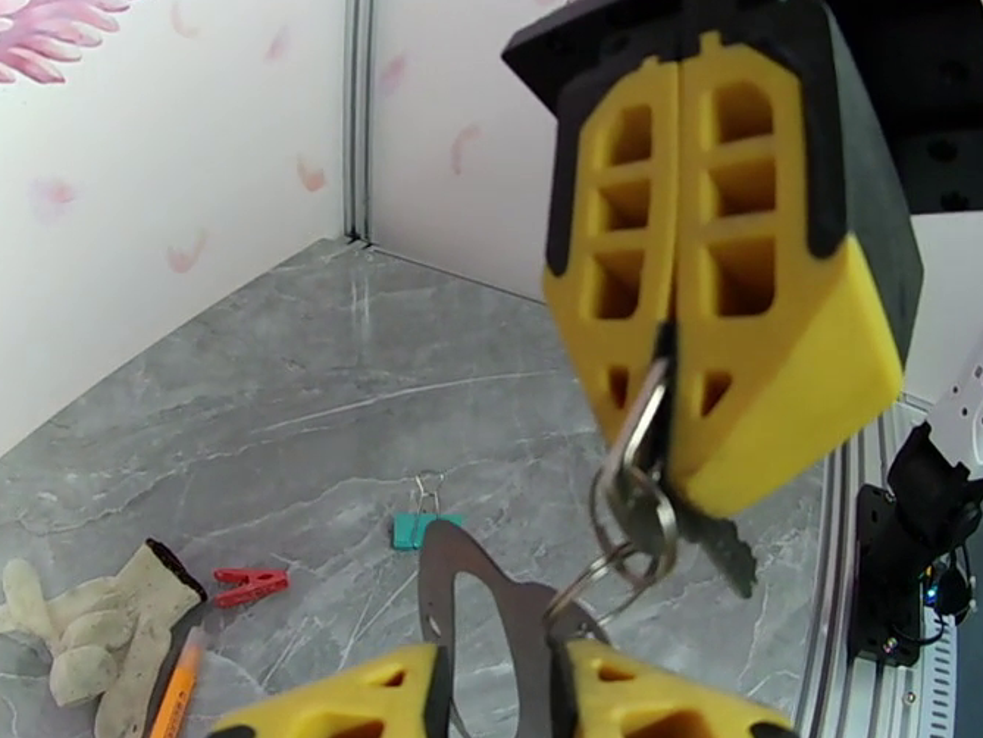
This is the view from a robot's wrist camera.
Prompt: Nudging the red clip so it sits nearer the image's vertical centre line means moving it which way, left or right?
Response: right

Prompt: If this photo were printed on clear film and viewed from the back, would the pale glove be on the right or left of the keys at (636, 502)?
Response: right

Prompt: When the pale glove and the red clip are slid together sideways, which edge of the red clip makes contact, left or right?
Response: left

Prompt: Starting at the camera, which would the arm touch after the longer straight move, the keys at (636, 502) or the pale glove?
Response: the pale glove

